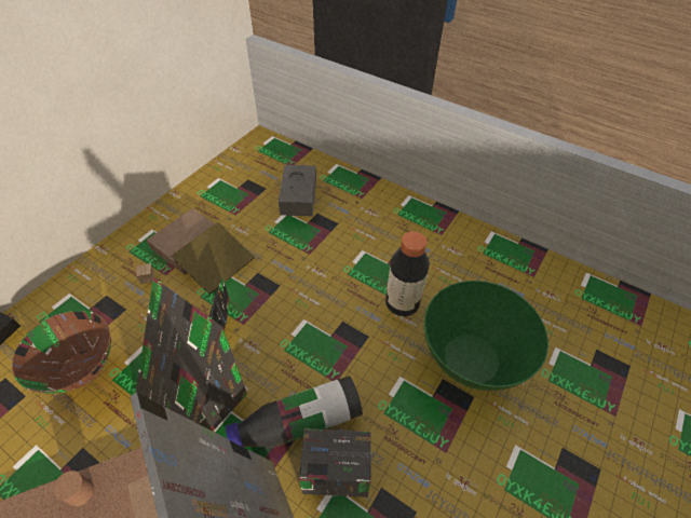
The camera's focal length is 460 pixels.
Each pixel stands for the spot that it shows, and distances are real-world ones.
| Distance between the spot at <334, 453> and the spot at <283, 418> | 7 centimetres |
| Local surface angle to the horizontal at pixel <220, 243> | 19 degrees |
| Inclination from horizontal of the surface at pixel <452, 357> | 0 degrees |
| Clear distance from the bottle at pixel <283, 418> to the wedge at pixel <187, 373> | 2 centimetres |
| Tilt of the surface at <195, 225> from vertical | 90 degrees |
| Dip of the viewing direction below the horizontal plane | 50 degrees |
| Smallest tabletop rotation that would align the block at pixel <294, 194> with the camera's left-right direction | 89 degrees |
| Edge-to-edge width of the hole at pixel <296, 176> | 3 centimetres |
